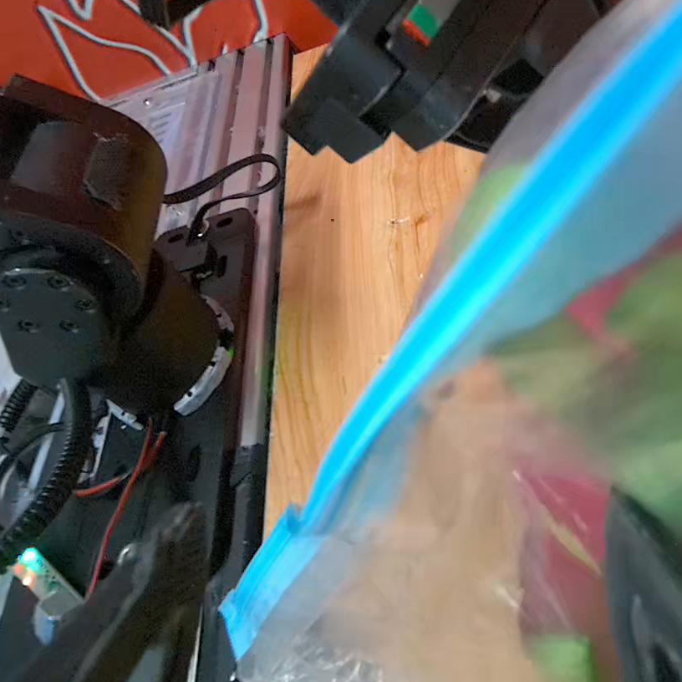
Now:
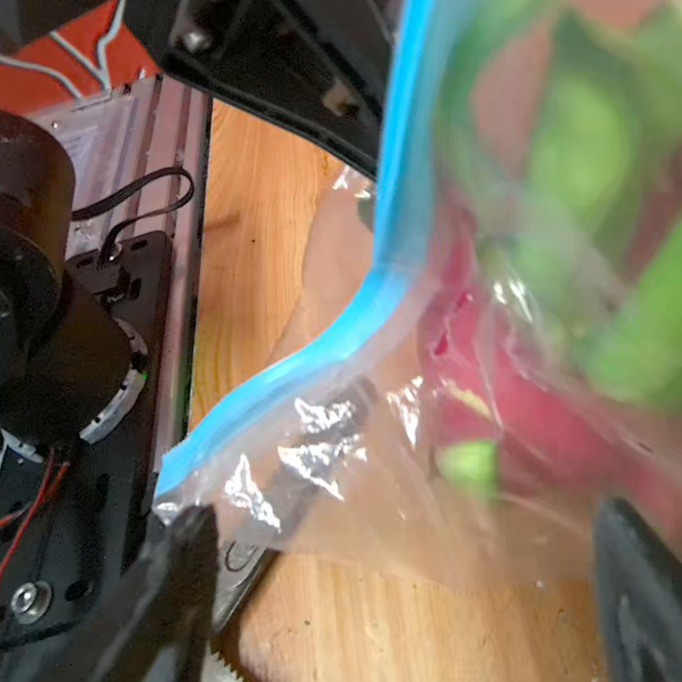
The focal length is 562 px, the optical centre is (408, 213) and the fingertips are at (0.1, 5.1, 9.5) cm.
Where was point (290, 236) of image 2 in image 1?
[367, 215]
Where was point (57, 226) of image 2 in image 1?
[144, 224]
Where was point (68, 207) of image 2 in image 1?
[158, 197]
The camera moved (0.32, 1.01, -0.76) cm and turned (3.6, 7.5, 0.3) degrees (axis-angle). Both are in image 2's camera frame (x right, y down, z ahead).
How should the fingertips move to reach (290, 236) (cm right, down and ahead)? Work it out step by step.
In image 1: (367, 215)
Lens distortion: small, but non-square pixels can throw off triangulation
Depth ≈ 34.4 cm
Right of the camera = (x − centre x) × depth ÷ focal length = (290 − 408) × 34.4 ÷ 562 = -7.2 cm
Down from the camera = (y − centre y) × depth ÷ focal length = (236 − 213) × 34.4 ÷ 562 = 1.4 cm
From the fingertips = (right, down, depth) − fingertips = (-7.2, 1.4, 34.4) − (0.1, 5.1, 9.5) = (-7.3, -3.7, 24.9) cm
Between the fingers? no
